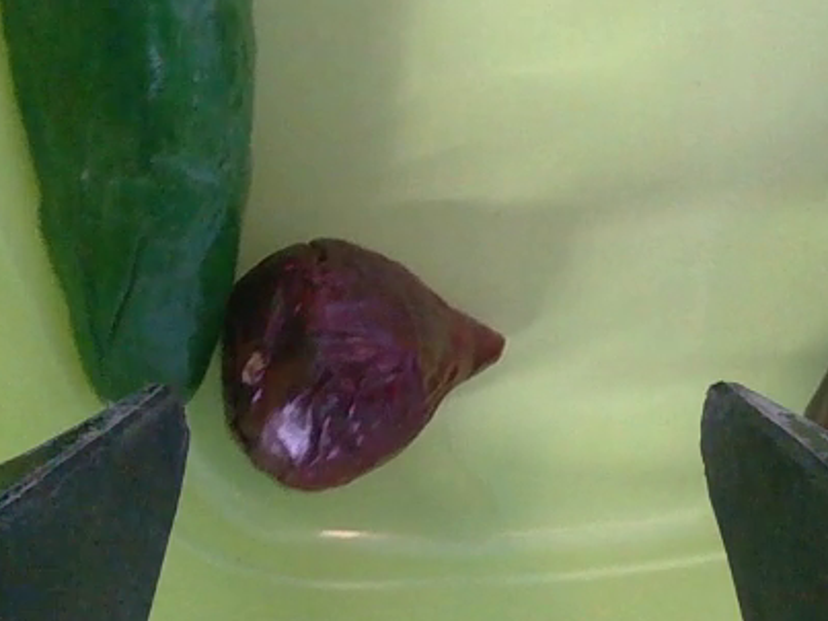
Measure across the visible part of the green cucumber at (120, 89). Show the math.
Physical span ≈ 4.0 cm
Endpoints: (17, 103), (253, 73)
Span in pixels = sqrt((253 - 17)^2 + (103 - 73)^2) = 238 px
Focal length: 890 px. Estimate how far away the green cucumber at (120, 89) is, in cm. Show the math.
Depth = focal length * physical span / span in pixels = 890 * 4.0 / 238 = 15.0 cm
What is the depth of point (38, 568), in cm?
9.5
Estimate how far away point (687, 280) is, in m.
0.220
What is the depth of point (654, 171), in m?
0.207
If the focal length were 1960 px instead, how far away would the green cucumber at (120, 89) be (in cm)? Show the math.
Depth = focal length * physical span / span in pixels = 1960 * 4.0 / 238 = 32.9 cm
